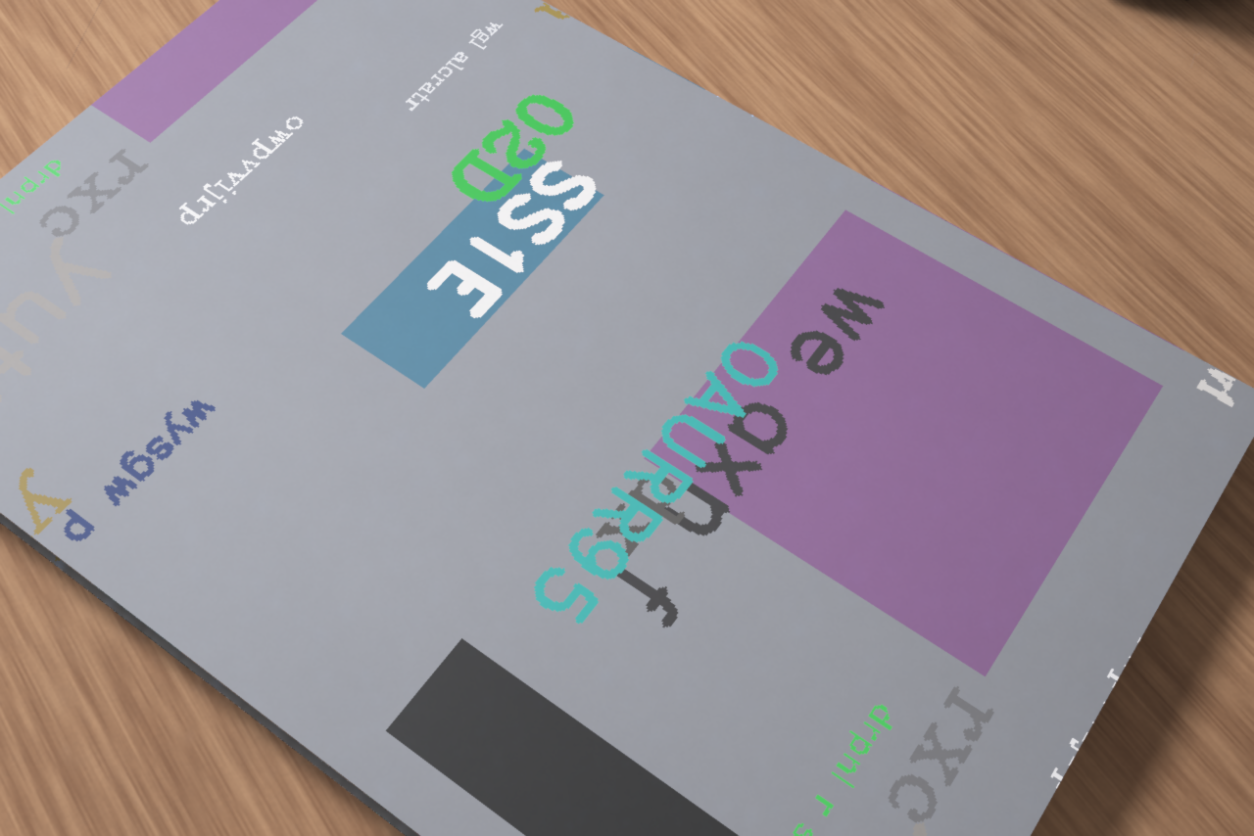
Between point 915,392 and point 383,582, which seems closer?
point 383,582

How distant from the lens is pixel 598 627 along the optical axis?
23.0 centimetres

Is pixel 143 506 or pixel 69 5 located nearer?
pixel 143 506

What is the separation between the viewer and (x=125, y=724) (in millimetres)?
232

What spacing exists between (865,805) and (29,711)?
138mm

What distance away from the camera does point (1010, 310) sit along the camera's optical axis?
0.26m

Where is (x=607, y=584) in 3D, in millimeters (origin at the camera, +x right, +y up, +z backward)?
(-3, -28, -234)

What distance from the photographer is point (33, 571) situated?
0.24m

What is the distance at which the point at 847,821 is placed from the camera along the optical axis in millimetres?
216

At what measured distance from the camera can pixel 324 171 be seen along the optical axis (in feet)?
0.91

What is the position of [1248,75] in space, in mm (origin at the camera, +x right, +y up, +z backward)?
(138, 76, -312)

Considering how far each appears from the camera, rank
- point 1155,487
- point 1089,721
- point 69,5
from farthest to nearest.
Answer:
point 69,5
point 1155,487
point 1089,721

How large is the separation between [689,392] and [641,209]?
42 millimetres

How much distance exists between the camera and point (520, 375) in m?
0.25

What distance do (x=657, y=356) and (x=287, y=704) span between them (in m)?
0.09

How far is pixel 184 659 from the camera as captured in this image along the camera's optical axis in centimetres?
23.7

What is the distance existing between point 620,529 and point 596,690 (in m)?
0.03

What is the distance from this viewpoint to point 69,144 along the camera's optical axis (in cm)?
27.8

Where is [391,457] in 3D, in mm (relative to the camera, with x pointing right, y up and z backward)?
(-41, -7, -245)

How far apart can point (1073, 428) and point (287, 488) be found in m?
0.14

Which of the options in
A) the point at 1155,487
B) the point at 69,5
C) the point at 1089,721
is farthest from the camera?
the point at 69,5

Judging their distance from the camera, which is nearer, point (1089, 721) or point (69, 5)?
point (1089, 721)

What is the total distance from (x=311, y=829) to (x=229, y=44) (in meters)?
0.16
